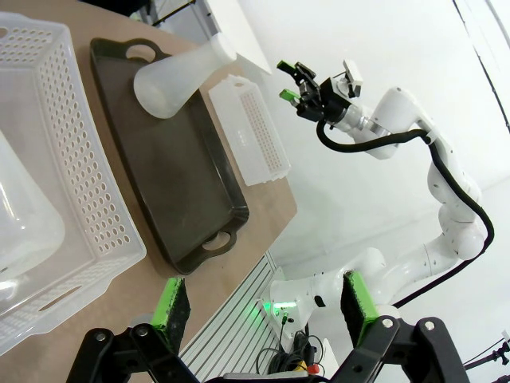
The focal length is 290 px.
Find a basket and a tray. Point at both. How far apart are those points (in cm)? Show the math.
Basket: at (236, 97), depth ≈ 67.1 cm
Tray: at (181, 175), depth ≈ 49.8 cm
Gap across the image ≈ 21.9 cm
Depth gap = 67.1 − 49.8 = 17.3 cm
Total distance = √(gap across the image² + depth gap²) = √(21.9² + 17.3²) = 27.9 cm
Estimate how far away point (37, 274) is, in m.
0.222
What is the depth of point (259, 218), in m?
0.743
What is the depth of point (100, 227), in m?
0.287
